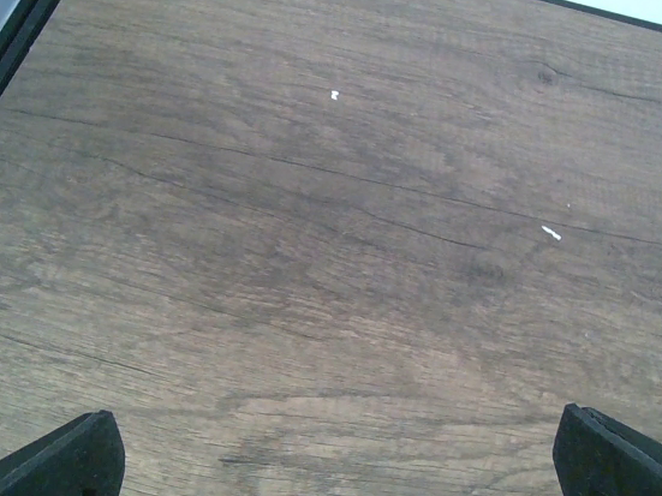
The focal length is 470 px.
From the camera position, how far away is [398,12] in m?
0.396

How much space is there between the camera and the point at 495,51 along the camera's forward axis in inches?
15.38

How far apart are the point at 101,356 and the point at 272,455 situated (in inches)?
4.23

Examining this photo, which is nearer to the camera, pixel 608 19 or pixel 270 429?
pixel 270 429

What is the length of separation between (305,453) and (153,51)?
296mm

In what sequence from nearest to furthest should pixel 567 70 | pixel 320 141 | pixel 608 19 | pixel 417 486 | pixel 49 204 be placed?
pixel 417 486
pixel 49 204
pixel 320 141
pixel 567 70
pixel 608 19

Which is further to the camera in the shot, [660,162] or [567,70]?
[567,70]

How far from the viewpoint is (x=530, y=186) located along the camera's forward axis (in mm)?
337

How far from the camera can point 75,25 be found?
34.9 cm

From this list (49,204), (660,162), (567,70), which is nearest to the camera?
(49,204)

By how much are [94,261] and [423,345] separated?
201mm

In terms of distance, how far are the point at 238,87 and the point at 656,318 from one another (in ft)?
1.075

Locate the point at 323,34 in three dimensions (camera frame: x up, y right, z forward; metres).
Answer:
(0.168, -0.006, 0.375)

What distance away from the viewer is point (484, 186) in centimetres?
33.2

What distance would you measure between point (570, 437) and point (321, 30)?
360 mm

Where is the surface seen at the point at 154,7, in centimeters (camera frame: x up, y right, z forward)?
(18.3, -13.5, 36.6)

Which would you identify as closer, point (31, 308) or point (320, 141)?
point (31, 308)

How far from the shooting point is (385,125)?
0.344m

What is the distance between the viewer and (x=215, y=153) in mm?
317

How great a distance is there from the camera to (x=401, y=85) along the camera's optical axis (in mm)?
362

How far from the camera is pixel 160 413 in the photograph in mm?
246

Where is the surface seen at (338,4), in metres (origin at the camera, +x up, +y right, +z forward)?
(0.199, 0.006, 0.391)

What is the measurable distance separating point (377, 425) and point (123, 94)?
27.5cm
